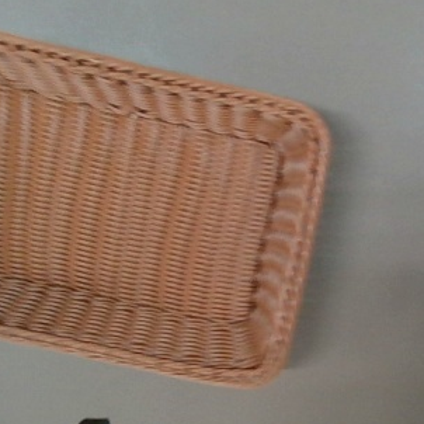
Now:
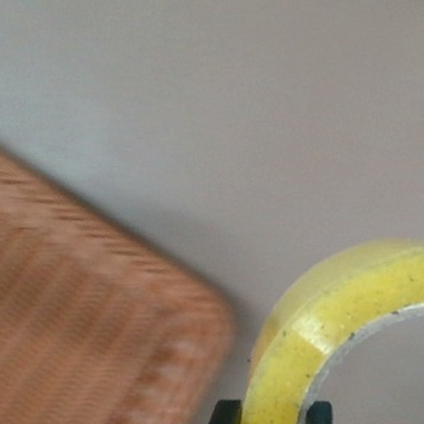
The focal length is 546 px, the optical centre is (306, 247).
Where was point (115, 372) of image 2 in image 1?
[254, 204]
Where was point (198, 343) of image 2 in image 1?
[316, 146]
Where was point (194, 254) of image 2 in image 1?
[281, 83]
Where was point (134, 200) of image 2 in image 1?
[212, 53]
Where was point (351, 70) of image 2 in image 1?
out of view
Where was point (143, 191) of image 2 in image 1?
[218, 43]
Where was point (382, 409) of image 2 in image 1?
out of view
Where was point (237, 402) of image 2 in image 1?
on the gripper
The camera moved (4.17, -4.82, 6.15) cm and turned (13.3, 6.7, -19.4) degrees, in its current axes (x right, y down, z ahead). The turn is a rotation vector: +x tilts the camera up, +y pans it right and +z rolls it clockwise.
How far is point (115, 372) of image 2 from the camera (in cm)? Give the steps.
Same point in image 1: (254, 204)
Lens distortion: small
Without the rotation = (254, 204) rotated by (-13.3, -6.7, 19.4) degrees = (185, 303)
Shift in x = 185 - 115 = 70 px
Pixels from centre = 185 - 306 = -121 px
Depth = (focal length · move right - pixels from centre · move ahead) / shift = (546 · 4.17 - (-121) · 6.15) / 70 = (2276.82 - (-744.15)) / 70 = 3020.97 / 70 = 43.2 cm
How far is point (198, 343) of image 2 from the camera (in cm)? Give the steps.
Same point in image 1: (316, 146)
Lens distortion: small
Without the rotation = (316, 146) rotated by (-13.3, -6.7, 19.4) degrees = (265, 270)
Shift in y = 270 - 343 = -73 px
Pixels from centre = 270 - 247 = 23 px
Depth = (focal length · move down - pixels from centre · move ahead) / shift = (546 · (-4.82) - 23 · 6.15) / (-73) = (-2631.72 - 141.45) / (-73) = -2773.17 / (-73) = 38.0 cm
